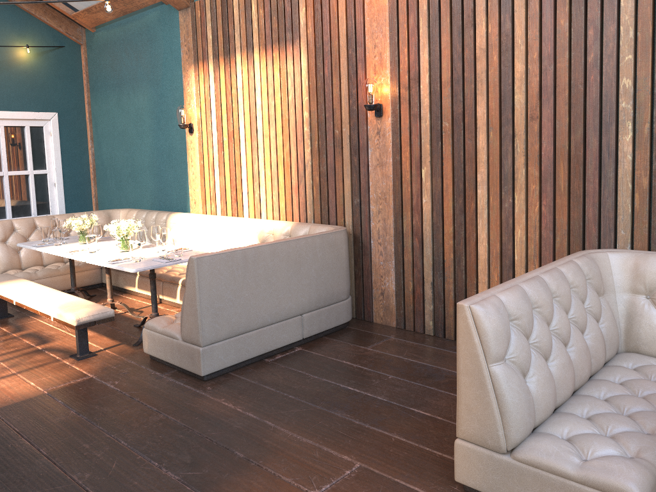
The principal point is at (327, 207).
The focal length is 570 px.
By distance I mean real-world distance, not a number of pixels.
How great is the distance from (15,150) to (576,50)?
7.20 m

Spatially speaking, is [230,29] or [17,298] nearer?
[17,298]

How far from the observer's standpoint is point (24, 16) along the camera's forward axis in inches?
304

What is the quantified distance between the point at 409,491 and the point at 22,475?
187 centimetres

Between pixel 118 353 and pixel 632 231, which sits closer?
pixel 632 231

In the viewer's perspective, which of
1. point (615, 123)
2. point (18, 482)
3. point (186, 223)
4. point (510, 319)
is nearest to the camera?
point (510, 319)

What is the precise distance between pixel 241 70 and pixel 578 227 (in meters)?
3.69

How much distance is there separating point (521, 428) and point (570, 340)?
2.39ft

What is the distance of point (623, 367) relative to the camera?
3.03m

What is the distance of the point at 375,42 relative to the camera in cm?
472

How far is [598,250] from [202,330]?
2.57 metres

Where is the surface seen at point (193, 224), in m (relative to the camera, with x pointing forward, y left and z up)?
(6.35, 1.51, -0.19)

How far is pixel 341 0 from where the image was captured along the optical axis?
4900 mm

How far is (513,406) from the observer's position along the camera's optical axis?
2.31 m

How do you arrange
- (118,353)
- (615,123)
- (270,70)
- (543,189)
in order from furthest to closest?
1. (270,70)
2. (118,353)
3. (543,189)
4. (615,123)

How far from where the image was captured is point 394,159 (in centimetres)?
468

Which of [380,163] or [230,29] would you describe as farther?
[230,29]

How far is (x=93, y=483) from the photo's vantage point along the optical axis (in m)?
2.67

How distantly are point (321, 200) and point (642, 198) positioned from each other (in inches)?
106

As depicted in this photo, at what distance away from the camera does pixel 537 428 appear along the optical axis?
8.17ft

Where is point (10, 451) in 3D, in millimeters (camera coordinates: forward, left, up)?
(2983, 1670, -1285)

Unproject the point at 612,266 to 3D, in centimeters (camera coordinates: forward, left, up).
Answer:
(339, -170, -35)

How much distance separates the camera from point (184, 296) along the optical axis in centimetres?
384
